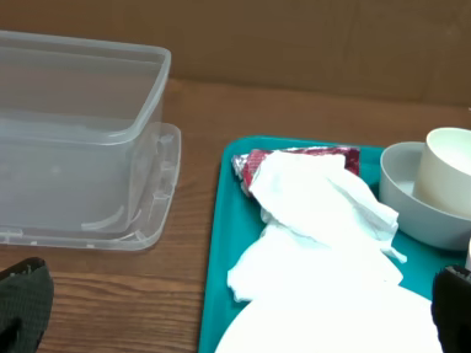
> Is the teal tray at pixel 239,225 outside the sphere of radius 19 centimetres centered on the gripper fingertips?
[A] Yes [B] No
[A] Yes
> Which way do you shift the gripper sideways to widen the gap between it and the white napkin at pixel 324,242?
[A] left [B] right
[A] left
